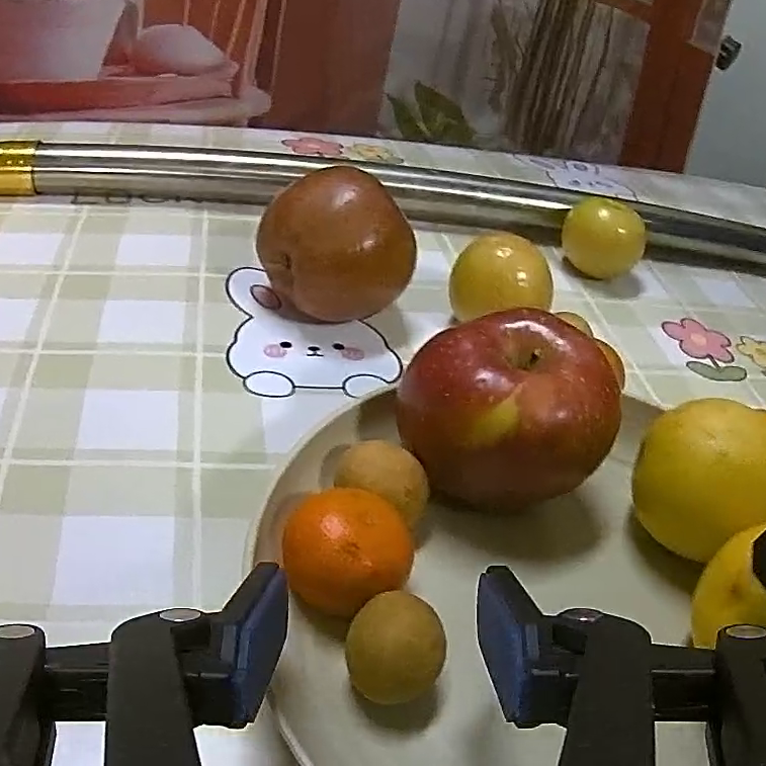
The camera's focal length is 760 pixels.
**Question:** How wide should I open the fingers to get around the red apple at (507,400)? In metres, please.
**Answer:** roughly 0.068 metres

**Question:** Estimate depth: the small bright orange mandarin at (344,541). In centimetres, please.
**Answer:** Approximately 19.2 centimetres.

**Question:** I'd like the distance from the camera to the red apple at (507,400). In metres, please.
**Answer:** 0.211 metres, roughly.

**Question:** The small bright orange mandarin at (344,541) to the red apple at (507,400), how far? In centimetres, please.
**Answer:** 6.1 centimetres

